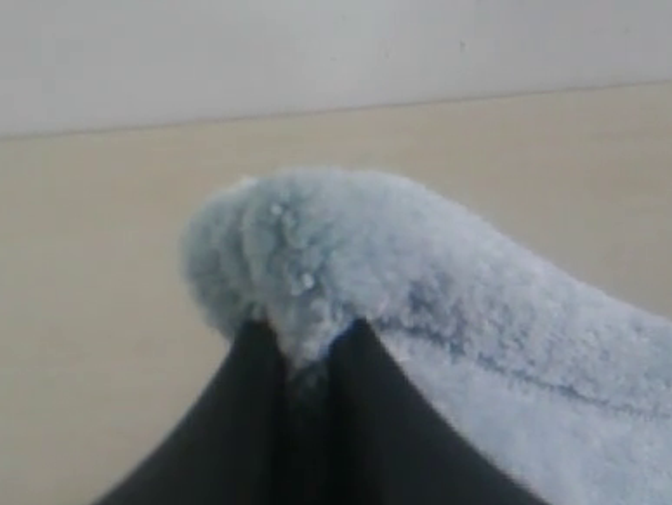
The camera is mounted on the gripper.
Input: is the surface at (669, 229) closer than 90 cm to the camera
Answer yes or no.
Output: yes
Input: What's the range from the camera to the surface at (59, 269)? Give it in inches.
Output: The surface at (59, 269) sits about 21.4 in away.
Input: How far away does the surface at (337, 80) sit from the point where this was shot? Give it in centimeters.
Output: The surface at (337, 80) sits about 60.9 cm away.
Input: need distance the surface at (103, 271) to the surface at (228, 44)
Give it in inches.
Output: 7.0 in
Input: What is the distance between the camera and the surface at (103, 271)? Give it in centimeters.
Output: 53.9 cm from the camera.
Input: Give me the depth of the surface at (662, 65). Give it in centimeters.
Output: Roughly 61.0 cm.
